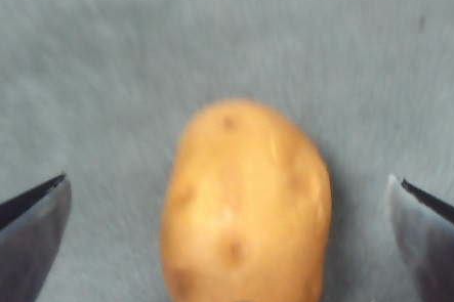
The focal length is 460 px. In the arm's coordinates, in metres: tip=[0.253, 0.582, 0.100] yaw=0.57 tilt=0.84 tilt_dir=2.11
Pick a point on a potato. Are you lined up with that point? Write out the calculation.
Potato: pixel (246, 217)
Where the gripper would land if it went straight down: (234, 204)
Offset right in the image ≈ 0.005 m
Offset up in the image ≈ -0.004 m
Image right, in the arm's axes = (cos(yaw), sin(yaw)) = (cos(0.57), sin(0.57)) = (0.842, 0.540)
Image up, in the arm's axes = (-sin(yaw), cos(yaw)) = (-0.540, 0.842)
Move = offset right × image right + offset up × image up = 0.005 × (0.842, 0.540) + (-0.004) × (-0.540, 0.842) = (0.006, -0.001) m
Target = tip + move = (0.253, 0.582) + (0.006, -0.001) = (0.259, 0.581) m
Distance to move = √(0.006² + (-0.001)²) = 0.006 m
Lined up (within 0.02 m)? 0.006 < 0.02, so yes
